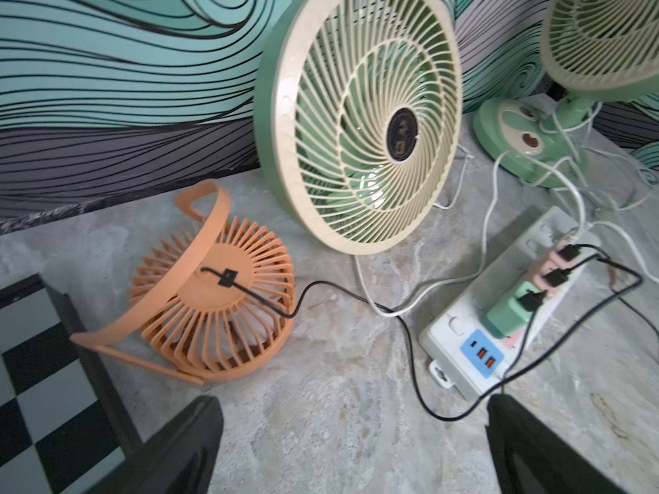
To reach the white power strip, the hand has to go right.
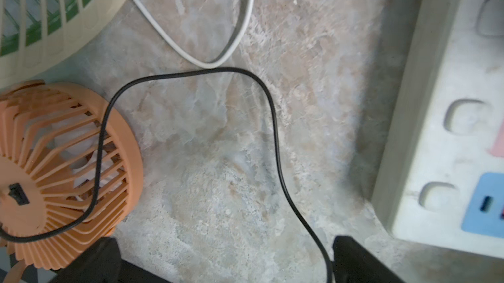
To reach the white power strip, the hand has to go right.
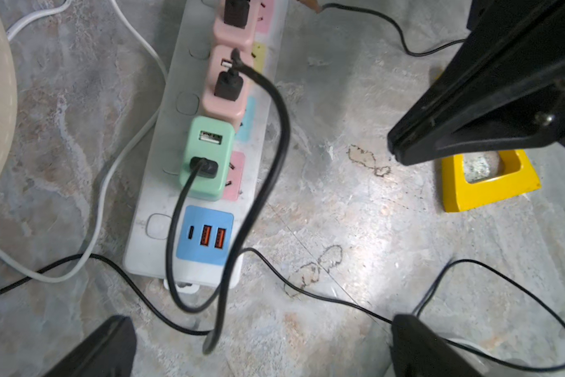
To reach the power strip, the hand has to go left.
